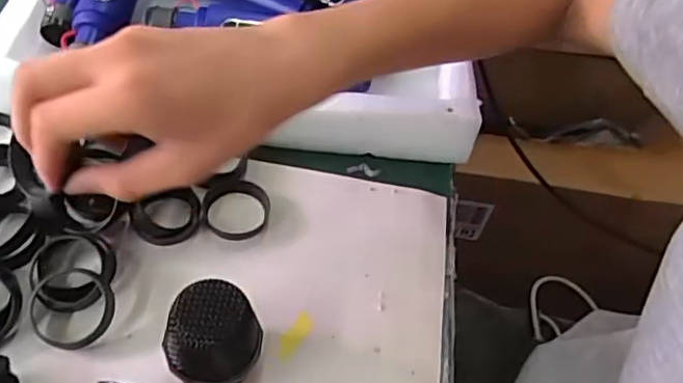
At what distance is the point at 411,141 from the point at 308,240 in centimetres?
10.7

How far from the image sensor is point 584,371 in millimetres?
447

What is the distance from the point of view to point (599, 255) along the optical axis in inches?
30.20

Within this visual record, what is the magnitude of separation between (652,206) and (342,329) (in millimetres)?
500

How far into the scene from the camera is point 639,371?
36.5 centimetres

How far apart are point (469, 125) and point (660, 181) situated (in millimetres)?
473

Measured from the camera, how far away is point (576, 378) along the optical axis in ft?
1.47

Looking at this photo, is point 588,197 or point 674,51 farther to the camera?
point 588,197

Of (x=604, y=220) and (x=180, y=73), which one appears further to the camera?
(x=604, y=220)

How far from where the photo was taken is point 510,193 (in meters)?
0.72

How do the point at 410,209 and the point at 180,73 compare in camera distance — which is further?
the point at 410,209

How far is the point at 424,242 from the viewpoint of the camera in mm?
404

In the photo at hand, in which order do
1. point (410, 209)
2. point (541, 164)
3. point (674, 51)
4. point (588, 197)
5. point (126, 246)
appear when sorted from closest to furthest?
1. point (674, 51)
2. point (126, 246)
3. point (410, 209)
4. point (588, 197)
5. point (541, 164)

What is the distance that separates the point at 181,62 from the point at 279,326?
163 mm

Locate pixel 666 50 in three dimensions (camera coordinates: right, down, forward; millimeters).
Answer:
(179, -78, 335)

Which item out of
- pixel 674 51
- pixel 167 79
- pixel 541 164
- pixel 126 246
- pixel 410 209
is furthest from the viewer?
pixel 541 164

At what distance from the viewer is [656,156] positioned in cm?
80.8

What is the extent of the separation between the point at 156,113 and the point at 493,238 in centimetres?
59.8

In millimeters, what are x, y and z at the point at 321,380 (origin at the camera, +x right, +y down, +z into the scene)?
(-11, 104, 336)

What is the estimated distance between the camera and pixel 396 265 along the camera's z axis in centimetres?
38.9

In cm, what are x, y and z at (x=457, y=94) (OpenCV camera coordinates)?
(8.2, -6.9, 42.8)

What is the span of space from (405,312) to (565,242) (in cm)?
46.2

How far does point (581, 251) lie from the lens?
2.521ft
